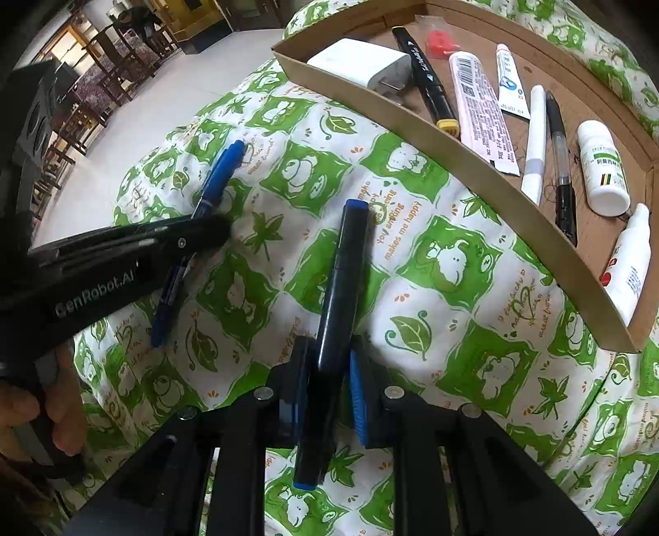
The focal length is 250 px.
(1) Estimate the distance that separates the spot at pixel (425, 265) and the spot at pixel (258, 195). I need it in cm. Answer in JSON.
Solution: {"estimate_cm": 9.5}
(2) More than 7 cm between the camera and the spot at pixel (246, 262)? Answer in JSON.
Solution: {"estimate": true}
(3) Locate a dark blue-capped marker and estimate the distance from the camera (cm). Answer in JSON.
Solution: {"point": [342, 285], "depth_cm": 10.8}
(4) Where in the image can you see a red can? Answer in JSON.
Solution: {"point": null}
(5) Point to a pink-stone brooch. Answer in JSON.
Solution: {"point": null}
